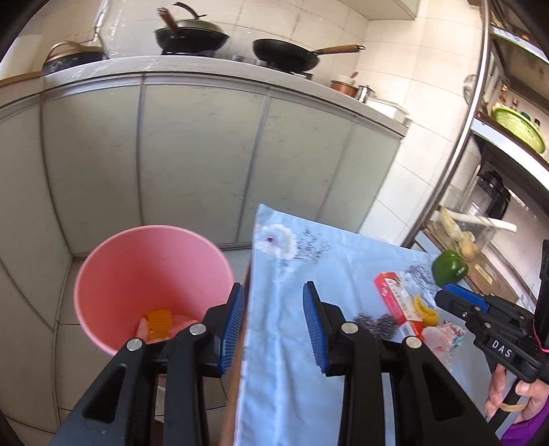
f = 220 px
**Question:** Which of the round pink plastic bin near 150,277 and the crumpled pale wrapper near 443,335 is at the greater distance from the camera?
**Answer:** round pink plastic bin

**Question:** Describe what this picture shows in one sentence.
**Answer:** Black gripper fingers reach into a kitchen where a pink tub sits beside a blue-covered table with assorted small items, and pans rest on a counter behind.

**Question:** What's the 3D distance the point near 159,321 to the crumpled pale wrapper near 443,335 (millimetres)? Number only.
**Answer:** 503

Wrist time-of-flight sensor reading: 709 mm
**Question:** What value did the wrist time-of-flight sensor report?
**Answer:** 709 mm

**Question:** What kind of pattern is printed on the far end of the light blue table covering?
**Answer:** A floral pattern

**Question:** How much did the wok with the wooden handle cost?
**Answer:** The photo doesn't show its price, so I can't tell.

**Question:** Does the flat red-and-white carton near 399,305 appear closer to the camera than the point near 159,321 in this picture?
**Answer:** yes

